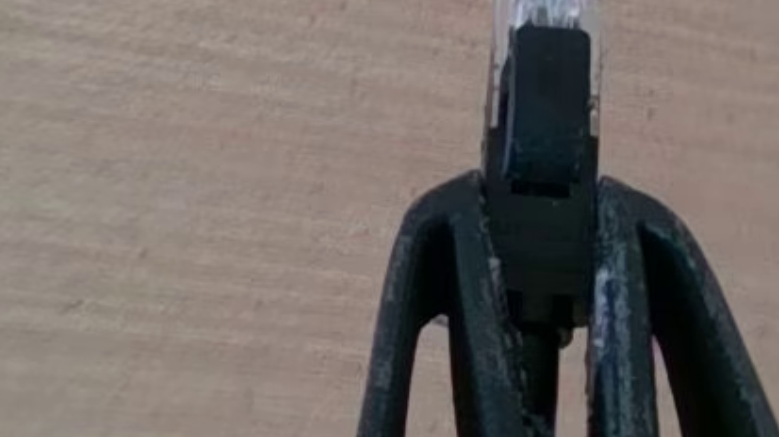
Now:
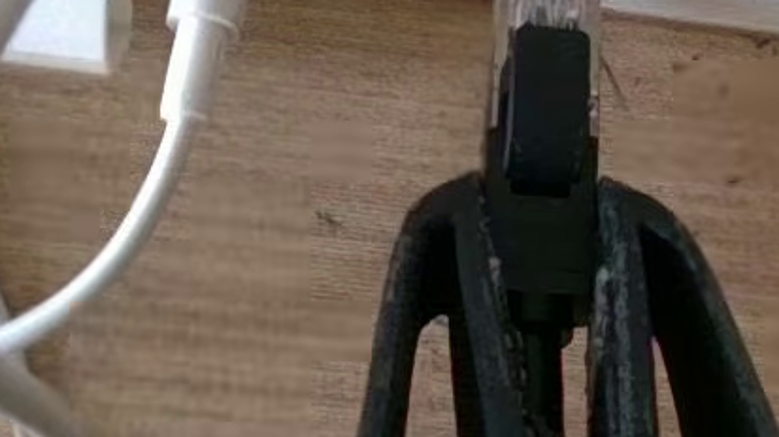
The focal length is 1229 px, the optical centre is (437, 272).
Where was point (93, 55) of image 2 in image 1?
out of view
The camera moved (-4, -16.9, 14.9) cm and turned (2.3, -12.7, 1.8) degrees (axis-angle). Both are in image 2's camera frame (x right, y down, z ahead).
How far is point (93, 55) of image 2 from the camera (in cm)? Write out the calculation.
Match in image 1: out of view, so can't triangulate
Depth by eye ≈ 12.6 cm
